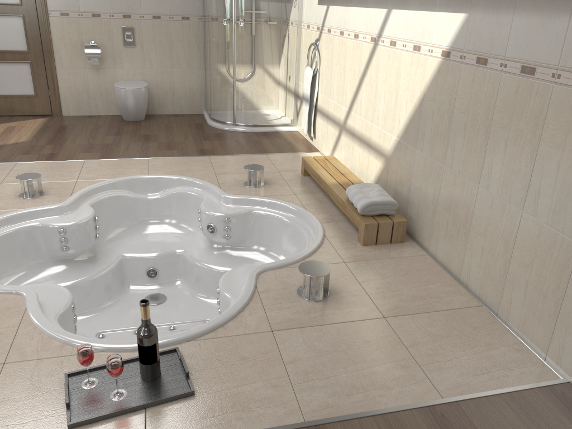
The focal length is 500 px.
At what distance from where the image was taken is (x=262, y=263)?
3.35 metres

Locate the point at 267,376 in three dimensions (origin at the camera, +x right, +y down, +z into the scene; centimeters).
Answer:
(-7, 59, 179)

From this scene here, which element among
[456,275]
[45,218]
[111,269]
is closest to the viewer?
[456,275]

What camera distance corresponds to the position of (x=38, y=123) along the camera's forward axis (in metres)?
5.08

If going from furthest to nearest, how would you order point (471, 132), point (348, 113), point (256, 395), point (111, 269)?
point (348, 113) → point (111, 269) → point (471, 132) → point (256, 395)

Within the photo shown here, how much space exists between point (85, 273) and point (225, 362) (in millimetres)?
1679

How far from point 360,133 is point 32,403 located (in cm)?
268

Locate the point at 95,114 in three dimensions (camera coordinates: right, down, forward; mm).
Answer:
(-2119, -1108, 5503)

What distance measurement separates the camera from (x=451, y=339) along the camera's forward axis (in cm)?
203

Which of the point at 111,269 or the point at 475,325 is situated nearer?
the point at 475,325

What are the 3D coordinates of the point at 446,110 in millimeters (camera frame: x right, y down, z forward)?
(809, -522, 2495)

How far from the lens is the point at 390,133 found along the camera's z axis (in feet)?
10.2

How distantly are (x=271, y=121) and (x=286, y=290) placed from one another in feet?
10.1

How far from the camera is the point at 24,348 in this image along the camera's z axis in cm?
188

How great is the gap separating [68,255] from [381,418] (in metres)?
2.29

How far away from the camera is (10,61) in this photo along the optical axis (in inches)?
201

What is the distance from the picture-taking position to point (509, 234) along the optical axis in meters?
2.09

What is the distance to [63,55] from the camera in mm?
5198

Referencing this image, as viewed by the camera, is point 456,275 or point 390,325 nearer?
point 390,325

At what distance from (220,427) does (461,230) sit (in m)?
1.50

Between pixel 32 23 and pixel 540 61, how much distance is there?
493cm

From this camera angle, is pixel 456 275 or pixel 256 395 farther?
pixel 456 275

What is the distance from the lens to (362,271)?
2.52m
